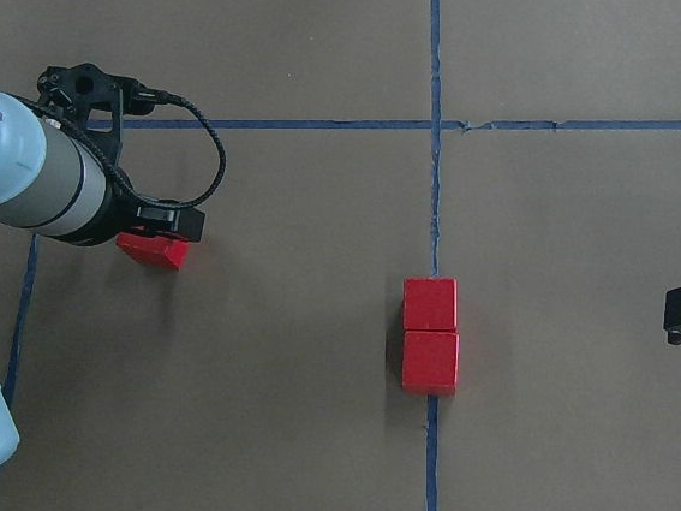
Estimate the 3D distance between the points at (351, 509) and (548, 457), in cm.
18.6
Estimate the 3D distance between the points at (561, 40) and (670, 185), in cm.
20.6
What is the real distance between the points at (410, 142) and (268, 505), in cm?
38.5
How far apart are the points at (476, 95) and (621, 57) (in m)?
0.169
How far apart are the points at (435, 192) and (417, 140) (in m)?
0.064
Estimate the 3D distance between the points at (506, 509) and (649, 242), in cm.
29.8
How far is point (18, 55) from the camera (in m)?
0.926
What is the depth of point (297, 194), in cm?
86.5
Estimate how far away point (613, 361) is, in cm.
80.9
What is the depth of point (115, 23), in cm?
93.9
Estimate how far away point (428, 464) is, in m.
0.774
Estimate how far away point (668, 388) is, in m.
0.800
